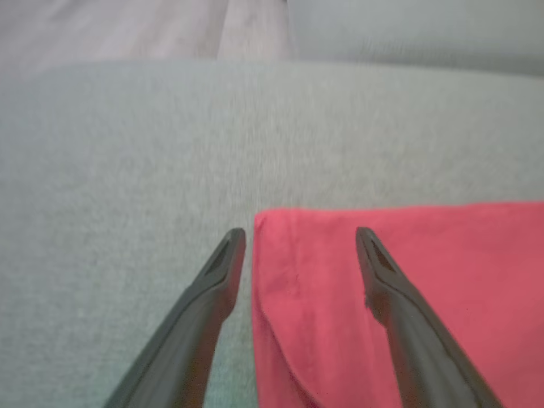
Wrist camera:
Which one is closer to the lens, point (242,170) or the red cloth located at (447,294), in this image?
red cloth located at (447,294)

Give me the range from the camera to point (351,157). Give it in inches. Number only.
6.5

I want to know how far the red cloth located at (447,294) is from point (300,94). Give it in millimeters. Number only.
170

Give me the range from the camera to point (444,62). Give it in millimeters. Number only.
385

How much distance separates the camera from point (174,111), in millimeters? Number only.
201

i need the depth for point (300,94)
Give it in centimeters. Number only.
21.5

